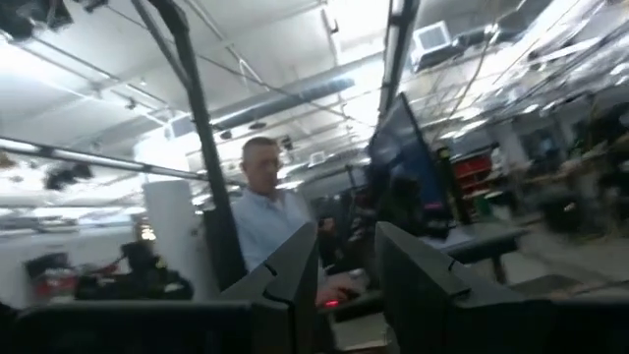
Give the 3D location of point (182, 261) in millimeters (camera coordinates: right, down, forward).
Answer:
(-1752, 1090, 4209)

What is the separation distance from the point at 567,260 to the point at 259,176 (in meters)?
3.70

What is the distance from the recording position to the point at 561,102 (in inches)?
176.33

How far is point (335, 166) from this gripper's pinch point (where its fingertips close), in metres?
4.72

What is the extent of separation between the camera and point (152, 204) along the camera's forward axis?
4.15 m

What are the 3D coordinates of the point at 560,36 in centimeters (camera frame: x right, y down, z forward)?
(307.1, -176.9, 395.3)

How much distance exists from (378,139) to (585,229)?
4183 millimetres

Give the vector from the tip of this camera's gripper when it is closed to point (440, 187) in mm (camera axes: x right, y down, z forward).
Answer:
(389, 9, 905)

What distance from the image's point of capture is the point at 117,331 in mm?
36

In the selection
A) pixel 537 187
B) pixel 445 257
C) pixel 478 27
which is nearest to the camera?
pixel 445 257

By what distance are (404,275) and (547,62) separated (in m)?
5.75

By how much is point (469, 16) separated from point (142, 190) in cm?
443.6

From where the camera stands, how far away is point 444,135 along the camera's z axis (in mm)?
4820

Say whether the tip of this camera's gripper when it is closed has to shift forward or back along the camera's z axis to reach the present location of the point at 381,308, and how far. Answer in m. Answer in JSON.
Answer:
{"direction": "forward", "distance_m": 0.973}

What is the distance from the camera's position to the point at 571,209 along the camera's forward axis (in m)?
4.22

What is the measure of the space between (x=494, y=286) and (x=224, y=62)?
3.38 m

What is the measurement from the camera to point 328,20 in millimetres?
2915

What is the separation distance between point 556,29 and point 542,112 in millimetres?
1281

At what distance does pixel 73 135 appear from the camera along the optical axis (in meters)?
3.67

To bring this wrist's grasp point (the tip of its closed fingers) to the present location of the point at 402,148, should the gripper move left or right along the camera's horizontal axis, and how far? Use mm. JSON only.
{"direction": "right", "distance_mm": 325}

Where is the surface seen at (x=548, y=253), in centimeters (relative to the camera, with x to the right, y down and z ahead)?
(278.3, 88.8, 376.4)

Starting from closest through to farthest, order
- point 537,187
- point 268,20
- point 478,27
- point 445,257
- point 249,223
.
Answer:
point 445,257 → point 249,223 → point 268,20 → point 478,27 → point 537,187

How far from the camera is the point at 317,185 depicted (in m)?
4.74

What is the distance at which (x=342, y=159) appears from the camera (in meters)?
4.83

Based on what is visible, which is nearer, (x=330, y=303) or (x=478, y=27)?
(x=330, y=303)

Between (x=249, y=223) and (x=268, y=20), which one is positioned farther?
(x=268, y=20)

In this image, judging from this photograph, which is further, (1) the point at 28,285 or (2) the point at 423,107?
(2) the point at 423,107
